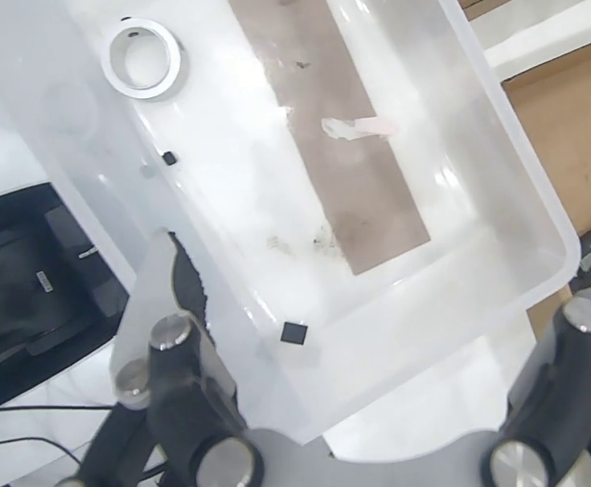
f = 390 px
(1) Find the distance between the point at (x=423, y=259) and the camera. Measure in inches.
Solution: I'd say 10.8 inches.
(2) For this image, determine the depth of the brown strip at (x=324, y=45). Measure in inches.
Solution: Roughly 9.9 inches.
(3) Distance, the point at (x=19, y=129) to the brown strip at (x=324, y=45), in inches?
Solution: Approximately 6.8 inches.
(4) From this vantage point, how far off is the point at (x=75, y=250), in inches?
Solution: It's 32.1 inches away.
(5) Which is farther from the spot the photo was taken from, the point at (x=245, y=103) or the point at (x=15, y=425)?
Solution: The point at (x=15, y=425), it's more distant.
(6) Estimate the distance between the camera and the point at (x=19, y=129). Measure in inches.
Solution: Maybe 7.2 inches.
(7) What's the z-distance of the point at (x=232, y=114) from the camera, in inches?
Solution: The camera is 10.4 inches from the point at (x=232, y=114).
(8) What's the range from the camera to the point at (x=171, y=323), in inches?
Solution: Maybe 3.7 inches.
